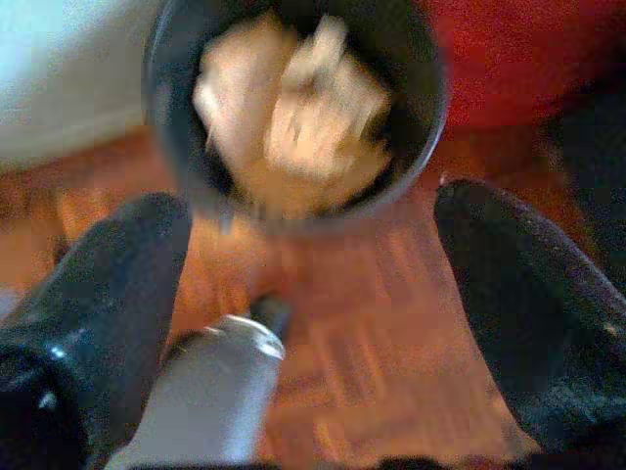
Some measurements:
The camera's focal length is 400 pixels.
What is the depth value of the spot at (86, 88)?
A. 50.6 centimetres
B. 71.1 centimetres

A

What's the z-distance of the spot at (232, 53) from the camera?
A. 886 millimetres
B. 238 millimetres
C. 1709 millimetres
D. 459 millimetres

D

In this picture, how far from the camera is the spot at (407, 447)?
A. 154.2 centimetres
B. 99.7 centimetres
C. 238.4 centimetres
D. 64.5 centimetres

D

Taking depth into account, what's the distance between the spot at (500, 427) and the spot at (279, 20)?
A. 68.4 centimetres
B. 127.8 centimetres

A

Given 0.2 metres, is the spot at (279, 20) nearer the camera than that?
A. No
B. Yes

A

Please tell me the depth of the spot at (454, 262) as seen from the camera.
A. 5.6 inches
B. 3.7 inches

B

